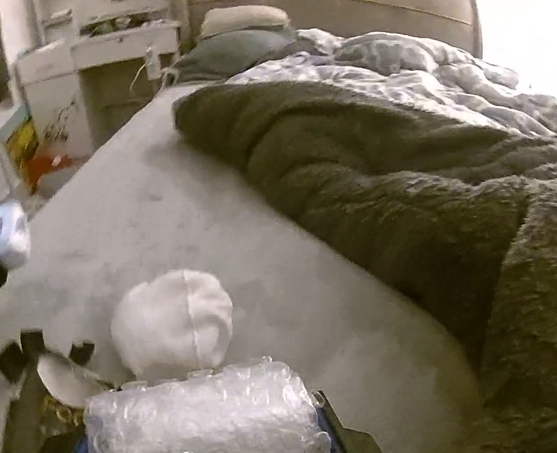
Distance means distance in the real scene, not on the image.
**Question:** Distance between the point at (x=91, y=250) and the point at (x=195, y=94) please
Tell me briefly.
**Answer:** Around 10.2 in, point to point.

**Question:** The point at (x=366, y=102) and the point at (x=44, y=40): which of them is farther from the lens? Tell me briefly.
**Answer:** The farther one is the point at (x=44, y=40).

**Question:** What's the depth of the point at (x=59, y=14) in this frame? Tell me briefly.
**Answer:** Roughly 57.4 in from the viewpoint.

